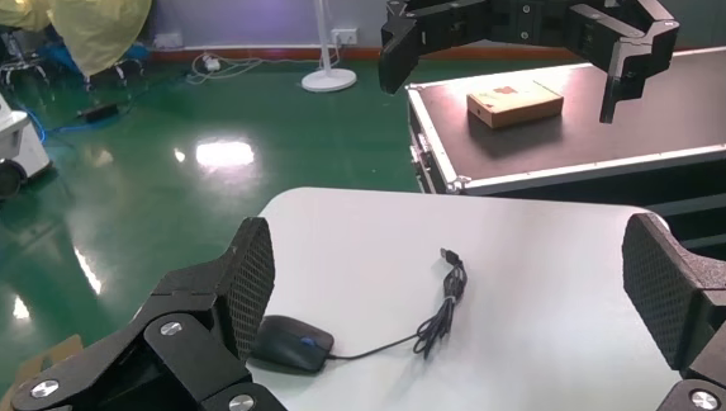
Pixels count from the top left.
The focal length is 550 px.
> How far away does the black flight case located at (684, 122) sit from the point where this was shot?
About 1.50 m.
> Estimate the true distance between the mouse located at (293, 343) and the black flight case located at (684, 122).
Somewhere around 1.40 m.
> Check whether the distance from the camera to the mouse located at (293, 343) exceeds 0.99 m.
no
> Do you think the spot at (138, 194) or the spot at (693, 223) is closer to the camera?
The spot at (693, 223), it seems.
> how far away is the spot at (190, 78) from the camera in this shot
I'd estimate 3.75 m.
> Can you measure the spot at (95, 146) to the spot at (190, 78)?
My estimate is 0.97 m.
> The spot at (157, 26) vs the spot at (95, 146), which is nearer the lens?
I'd say the spot at (95, 146).
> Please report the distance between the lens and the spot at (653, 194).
Around 1.40 m.
